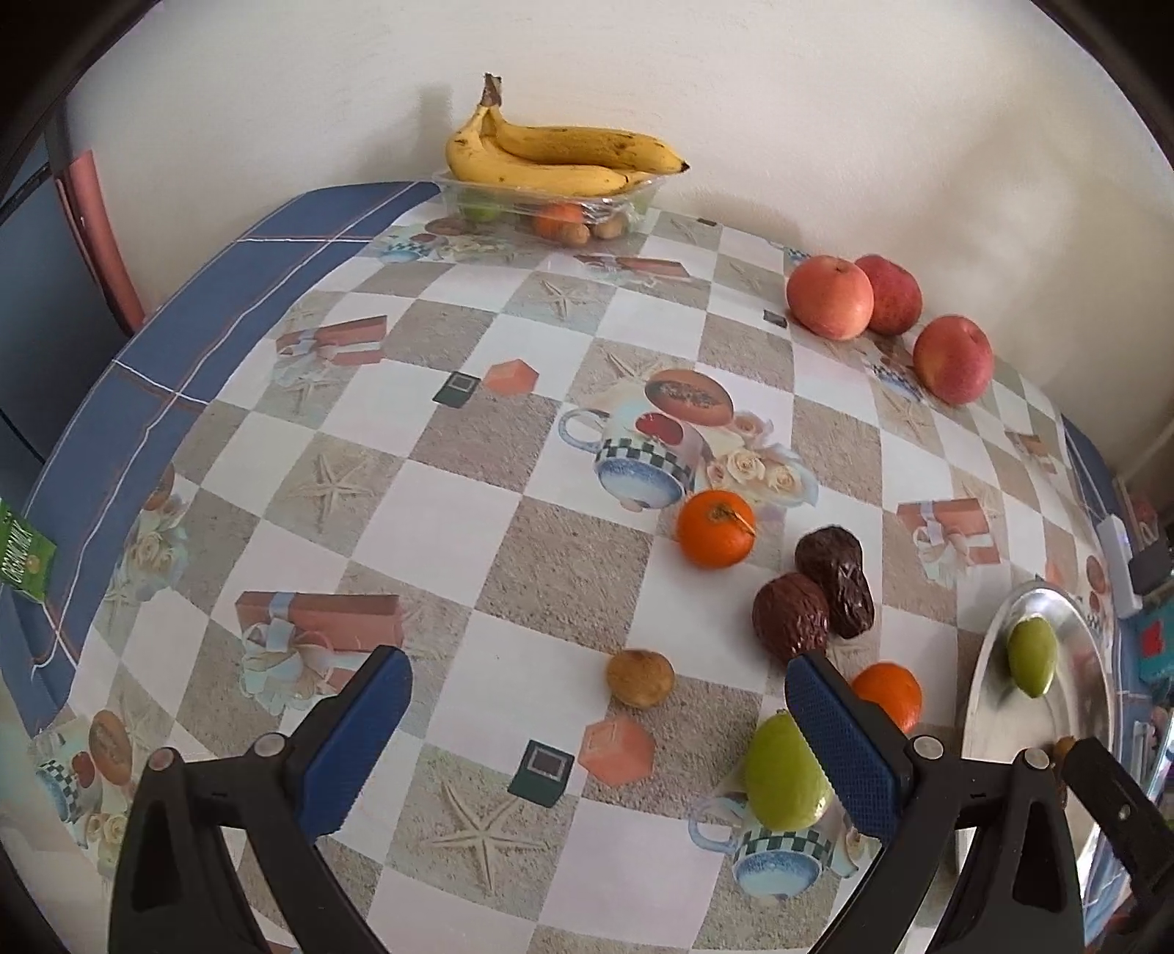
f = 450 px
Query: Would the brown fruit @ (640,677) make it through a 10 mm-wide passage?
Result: nope
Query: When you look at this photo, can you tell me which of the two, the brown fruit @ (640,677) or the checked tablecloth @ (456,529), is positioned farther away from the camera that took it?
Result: the checked tablecloth
